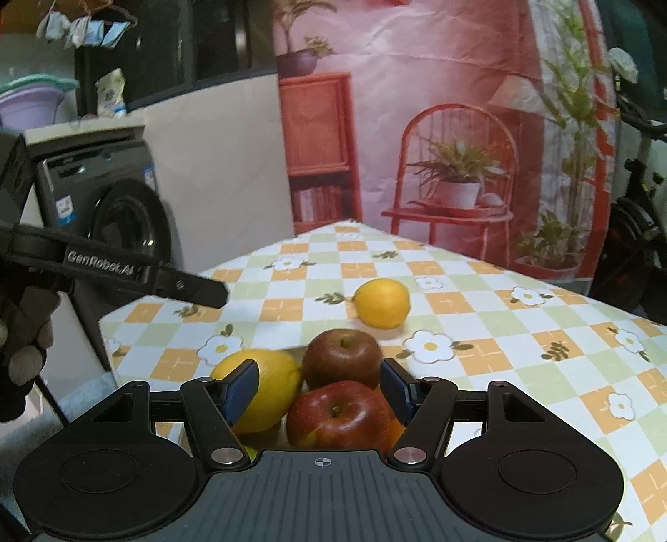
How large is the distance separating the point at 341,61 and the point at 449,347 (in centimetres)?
81.1

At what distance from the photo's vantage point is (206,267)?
1.37m

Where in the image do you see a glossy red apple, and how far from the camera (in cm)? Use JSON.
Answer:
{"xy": [340, 417], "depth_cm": 17.3}

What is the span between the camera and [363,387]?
189 mm

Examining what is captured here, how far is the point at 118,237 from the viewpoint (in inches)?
42.52

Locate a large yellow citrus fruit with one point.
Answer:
[267,388]

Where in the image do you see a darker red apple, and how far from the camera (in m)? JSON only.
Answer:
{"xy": [342, 359], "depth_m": 0.229}

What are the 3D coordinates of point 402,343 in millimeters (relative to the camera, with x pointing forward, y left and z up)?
(324, -89, -56)

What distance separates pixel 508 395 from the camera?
7.6 centimetres

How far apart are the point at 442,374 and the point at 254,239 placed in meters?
1.13

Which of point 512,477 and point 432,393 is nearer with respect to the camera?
point 512,477

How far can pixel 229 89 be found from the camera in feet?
3.29

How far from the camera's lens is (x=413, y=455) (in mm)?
56

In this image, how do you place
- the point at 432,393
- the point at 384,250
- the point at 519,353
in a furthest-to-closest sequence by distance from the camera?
the point at 384,250, the point at 519,353, the point at 432,393

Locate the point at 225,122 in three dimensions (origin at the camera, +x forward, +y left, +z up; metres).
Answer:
(1.067, 0.372, 0.672)

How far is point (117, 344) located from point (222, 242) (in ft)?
3.33

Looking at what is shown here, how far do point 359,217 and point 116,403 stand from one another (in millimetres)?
911

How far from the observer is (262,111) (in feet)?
3.42

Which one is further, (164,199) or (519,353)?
(164,199)

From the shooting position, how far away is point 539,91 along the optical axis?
2.142 feet
